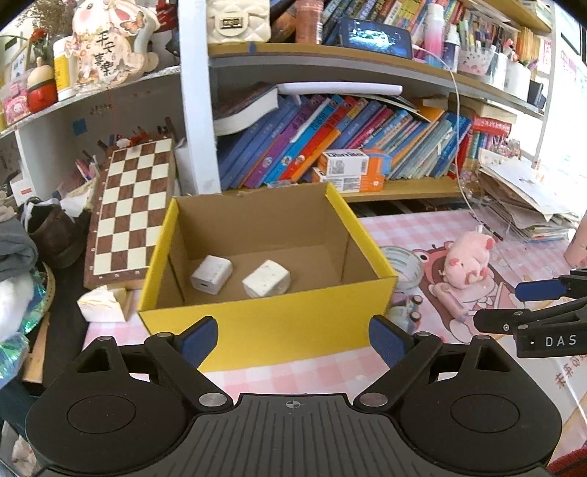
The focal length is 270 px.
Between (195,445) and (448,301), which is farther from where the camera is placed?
(448,301)

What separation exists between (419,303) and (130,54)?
20.73 inches

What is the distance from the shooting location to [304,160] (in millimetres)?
539

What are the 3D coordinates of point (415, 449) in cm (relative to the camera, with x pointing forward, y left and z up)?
(4.1, -2.5, -4.0)

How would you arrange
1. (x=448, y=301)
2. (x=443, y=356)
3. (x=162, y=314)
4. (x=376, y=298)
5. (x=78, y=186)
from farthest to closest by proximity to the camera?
(x=78, y=186)
(x=448, y=301)
(x=376, y=298)
(x=162, y=314)
(x=443, y=356)

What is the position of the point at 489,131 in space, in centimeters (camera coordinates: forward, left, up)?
(59.3, -57.3, 35.7)

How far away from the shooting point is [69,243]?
0.330 metres

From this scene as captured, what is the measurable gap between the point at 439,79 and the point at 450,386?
0.702 m

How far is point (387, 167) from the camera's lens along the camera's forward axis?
0.530m

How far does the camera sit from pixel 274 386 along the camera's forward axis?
0.901 feet

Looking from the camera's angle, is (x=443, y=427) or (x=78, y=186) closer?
(x=443, y=427)

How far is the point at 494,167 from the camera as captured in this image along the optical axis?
1.686 ft

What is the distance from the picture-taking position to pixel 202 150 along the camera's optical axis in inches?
15.55

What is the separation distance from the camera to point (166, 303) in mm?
272

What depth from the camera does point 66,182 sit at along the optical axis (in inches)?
18.96

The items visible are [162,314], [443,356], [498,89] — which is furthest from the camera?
[498,89]

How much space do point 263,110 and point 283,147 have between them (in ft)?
0.338

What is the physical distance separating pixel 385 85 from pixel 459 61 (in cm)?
28.1

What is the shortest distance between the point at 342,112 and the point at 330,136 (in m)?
0.058

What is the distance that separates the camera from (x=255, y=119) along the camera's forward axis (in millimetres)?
427

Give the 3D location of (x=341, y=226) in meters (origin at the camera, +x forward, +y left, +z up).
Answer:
(0.368, -0.063, 0.037)

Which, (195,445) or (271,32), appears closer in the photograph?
(195,445)

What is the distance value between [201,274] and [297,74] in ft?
1.752
